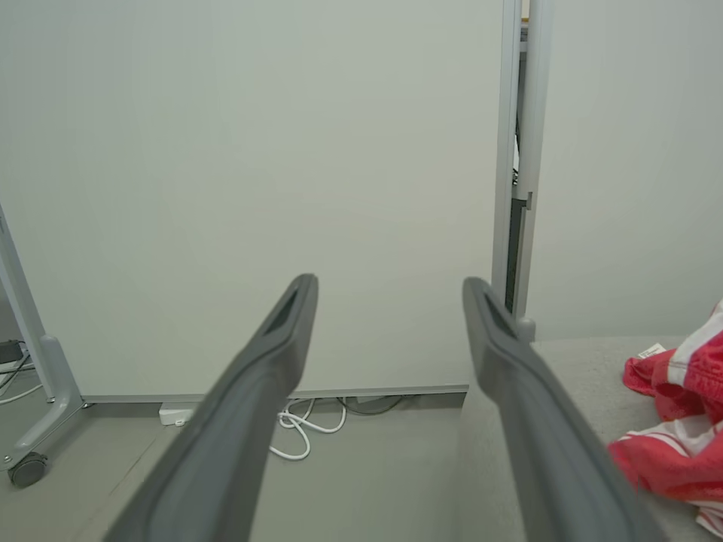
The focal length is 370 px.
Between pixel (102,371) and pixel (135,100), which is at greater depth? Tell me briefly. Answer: Farther: pixel (102,371)
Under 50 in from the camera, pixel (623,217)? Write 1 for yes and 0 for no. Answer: 1
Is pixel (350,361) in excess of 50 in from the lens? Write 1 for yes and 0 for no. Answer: 0
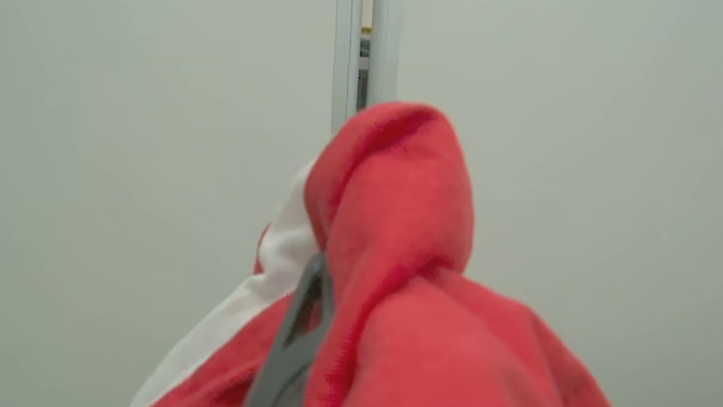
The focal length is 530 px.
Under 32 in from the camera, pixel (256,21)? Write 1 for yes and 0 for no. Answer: 1
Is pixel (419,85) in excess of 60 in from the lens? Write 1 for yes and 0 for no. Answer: 0
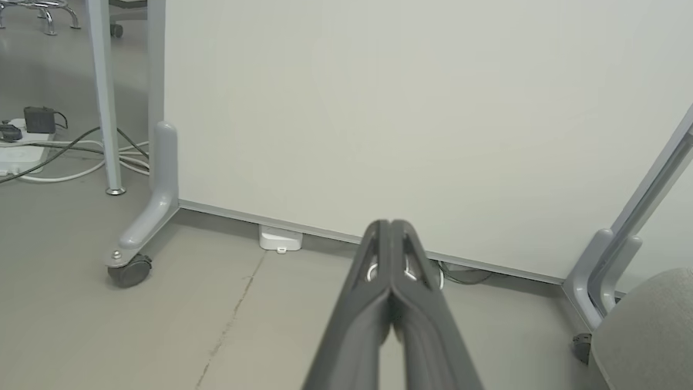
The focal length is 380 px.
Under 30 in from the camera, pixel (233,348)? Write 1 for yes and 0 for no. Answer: 1
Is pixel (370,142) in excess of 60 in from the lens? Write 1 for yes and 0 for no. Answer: 0
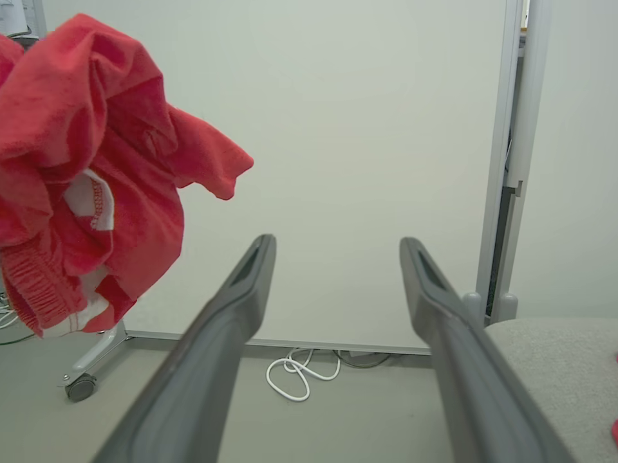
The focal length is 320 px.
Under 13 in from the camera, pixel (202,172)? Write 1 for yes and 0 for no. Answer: 1
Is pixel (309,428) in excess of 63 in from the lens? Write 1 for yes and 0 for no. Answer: 0
